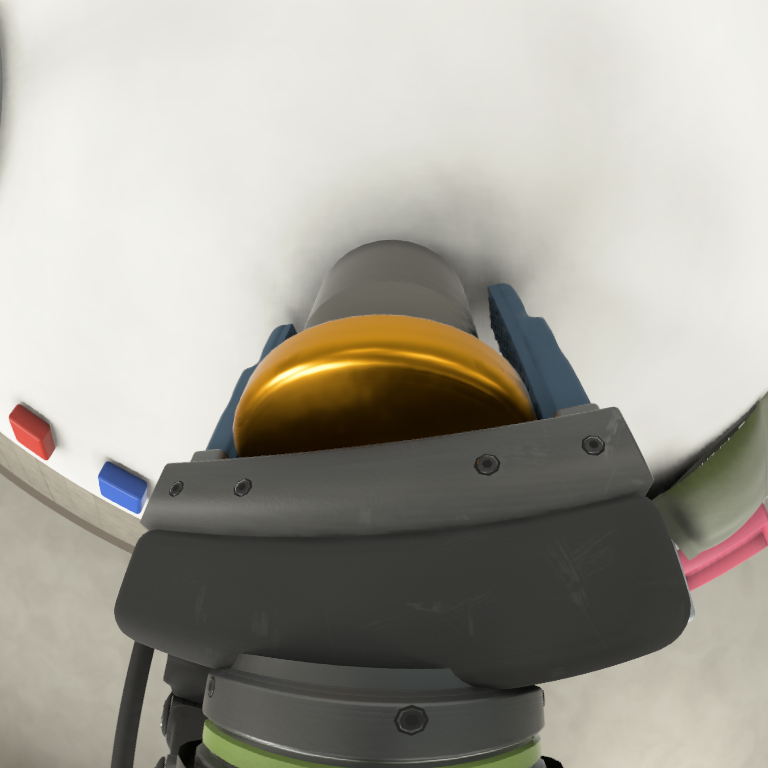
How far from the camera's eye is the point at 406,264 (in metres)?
0.118

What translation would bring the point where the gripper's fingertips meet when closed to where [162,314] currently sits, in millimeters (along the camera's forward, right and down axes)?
(10, -120, -10)

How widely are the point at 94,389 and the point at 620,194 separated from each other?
33.6cm

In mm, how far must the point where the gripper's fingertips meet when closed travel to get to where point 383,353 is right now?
88

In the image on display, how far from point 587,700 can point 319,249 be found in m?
3.611

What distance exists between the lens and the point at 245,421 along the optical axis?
3.19 inches

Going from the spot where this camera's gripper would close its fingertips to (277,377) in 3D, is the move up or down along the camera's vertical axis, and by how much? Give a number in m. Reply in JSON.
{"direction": "down", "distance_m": 0.025}

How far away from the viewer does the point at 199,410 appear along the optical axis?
0.690ft

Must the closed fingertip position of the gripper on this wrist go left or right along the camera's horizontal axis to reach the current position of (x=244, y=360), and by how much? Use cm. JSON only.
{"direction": "left", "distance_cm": 7.8}

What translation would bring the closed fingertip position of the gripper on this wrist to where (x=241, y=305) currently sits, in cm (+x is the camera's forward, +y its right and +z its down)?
(0.7, -7.1, -1.1)

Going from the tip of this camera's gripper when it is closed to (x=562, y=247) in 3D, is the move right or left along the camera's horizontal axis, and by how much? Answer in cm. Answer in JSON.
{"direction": "right", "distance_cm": 7.3}

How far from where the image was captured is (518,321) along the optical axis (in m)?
0.113

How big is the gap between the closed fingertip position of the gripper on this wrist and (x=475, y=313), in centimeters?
3.9

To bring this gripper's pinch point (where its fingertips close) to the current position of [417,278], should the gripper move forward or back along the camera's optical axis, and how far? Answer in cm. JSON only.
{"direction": "back", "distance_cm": 4.1}

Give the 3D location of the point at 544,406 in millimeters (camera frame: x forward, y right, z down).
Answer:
(85, 41, 6)

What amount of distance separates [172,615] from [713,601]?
10.626 feet

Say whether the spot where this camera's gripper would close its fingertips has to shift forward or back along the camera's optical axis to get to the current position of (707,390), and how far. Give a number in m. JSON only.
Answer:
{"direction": "forward", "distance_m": 0.028}

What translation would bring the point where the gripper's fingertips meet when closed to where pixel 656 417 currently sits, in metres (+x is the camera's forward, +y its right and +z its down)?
(0.047, 0.186, 0.050)

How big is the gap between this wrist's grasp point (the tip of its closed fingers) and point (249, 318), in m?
0.070

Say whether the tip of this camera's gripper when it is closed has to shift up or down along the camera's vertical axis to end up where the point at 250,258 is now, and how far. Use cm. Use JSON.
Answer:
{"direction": "up", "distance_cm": 2.9}
